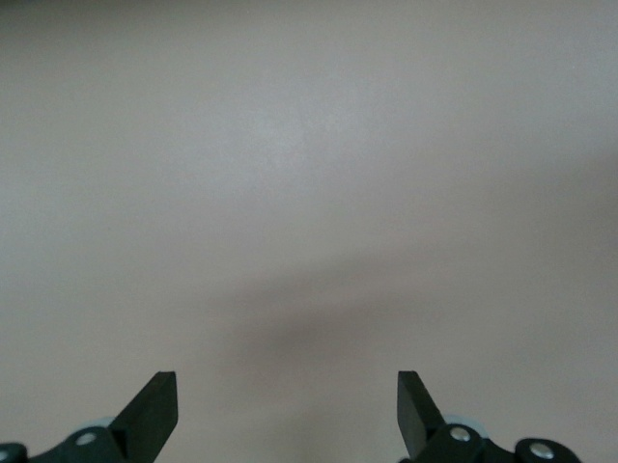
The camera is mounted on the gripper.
Looking at this photo, what's the depth of the spot at column 381, row 325, in millimetres?
approx. 592 mm
Estimate the camera's range to the spot at column 351, row 79. In millimetres, please.
approx. 546 mm
Estimate the distance that separates the spot at column 229, row 216 and the spot at column 374, row 372. In millimetres, please.
approx. 338 mm
How far do you reckon the spot at column 452, row 280 is from the spot at column 532, row 362, in millimetres?
approx. 196 mm
Less than 270 mm between the lens and the spot at column 452, row 280? Yes or no?
no
I want to know how far the spot at column 154, row 226 is from the camera. In millimetres, please.
approx. 565 mm
